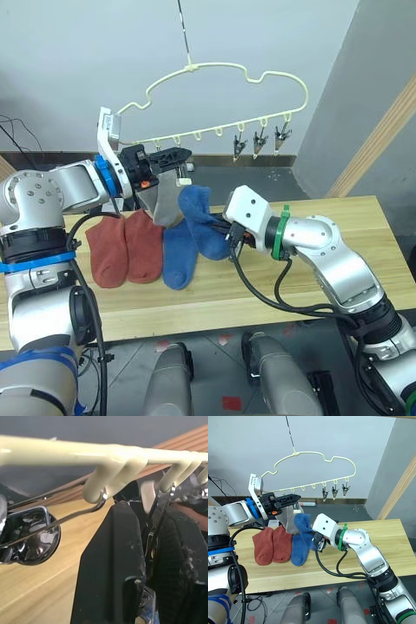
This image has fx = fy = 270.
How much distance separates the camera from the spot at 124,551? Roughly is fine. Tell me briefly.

About 3 inches.

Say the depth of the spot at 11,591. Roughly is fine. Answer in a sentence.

The depth is 13 inches.

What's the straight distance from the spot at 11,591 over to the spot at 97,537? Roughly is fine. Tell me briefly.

Just about 11 inches.

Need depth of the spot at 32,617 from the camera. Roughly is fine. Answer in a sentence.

The spot at 32,617 sits about 13 inches away.

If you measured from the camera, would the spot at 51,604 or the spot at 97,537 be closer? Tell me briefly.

the spot at 97,537

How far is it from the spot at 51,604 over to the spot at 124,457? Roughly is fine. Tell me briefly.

Roughly 13 inches in a straight line.

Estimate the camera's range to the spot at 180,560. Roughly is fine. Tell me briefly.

Looks like 3 inches.

